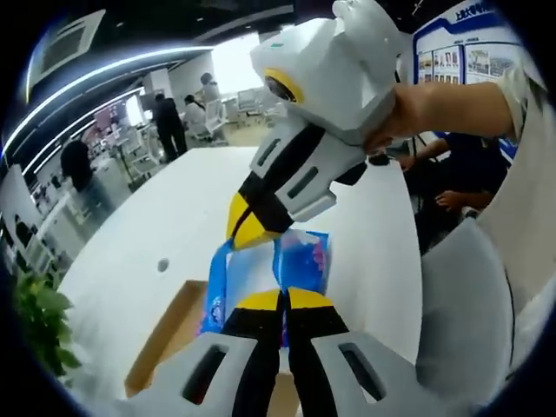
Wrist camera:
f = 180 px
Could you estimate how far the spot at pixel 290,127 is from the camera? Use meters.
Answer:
0.135 m
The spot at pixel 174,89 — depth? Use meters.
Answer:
4.268 m
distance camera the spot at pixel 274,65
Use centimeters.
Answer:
6.8 cm
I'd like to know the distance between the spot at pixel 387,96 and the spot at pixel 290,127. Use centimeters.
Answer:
7.8 cm
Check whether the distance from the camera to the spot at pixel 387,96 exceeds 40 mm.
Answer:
yes
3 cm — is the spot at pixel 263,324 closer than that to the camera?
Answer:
no
